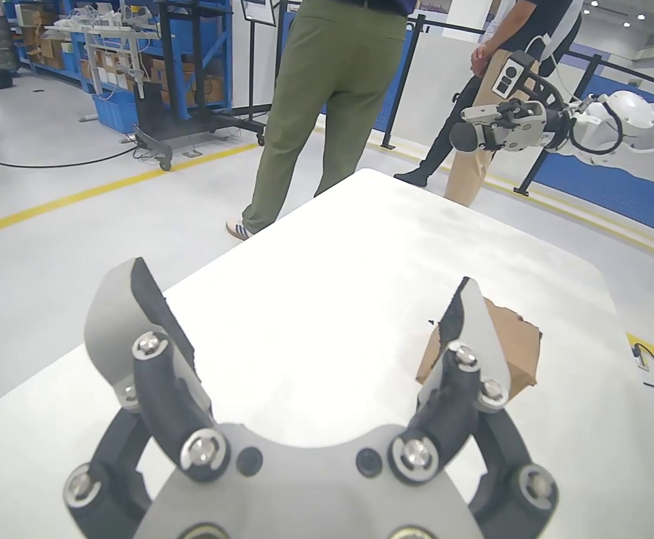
Work out how far the surface at (184, 85) is from the camera's viewpoint.
2.19 metres

If I'm looking through this camera, how far away is the surface at (216, 191)?
1.75 metres

Tell me the distance from the viewpoint to the surface at (13, 175).
1.49 metres

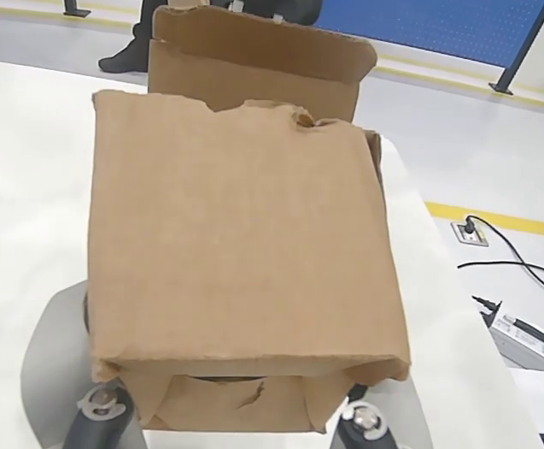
Work out how far the surface at (417, 227) is from the camera's viewpoint.
0.46 metres

If I'm looking through this camera, how far away is the surface at (377, 353)?
0.09 metres

Tell me the distance from the viewpoint to the surface at (519, 171).
2.24 metres

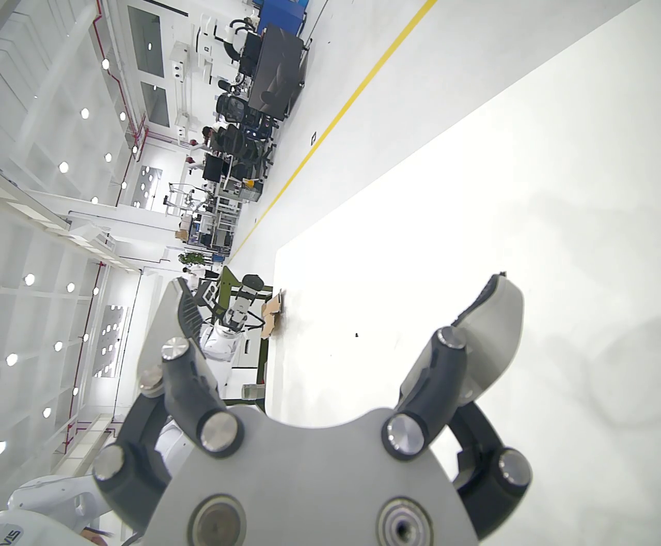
Work out how far the surface at (63, 363) is from the camera's viewpoint.
4.93 metres

If I'm looking through this camera, how far away is the surface at (77, 45)?
3.63 metres

Tell me the distance from the viewpoint to the surface at (292, 129).
3.53 metres

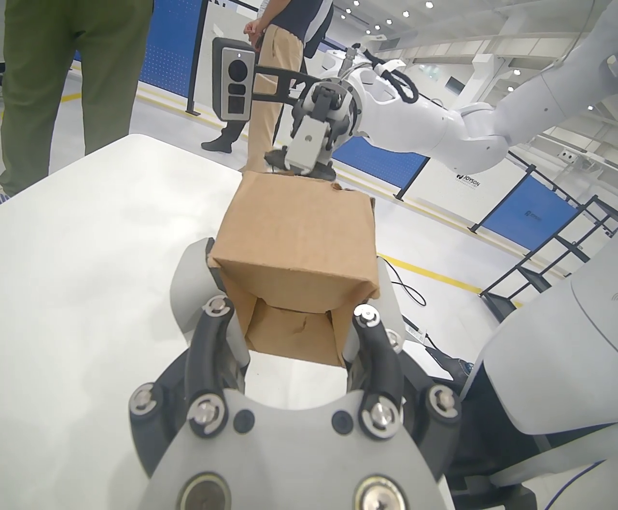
Work out how far the surface at (434, 179) is from the camera's viewpoint.
3.20 metres

If I'm looking through this camera, how far away is the surface at (441, 72)?
4.38 metres

Tell me the distance from the viewpoint to the surface at (406, 379).
0.08 metres

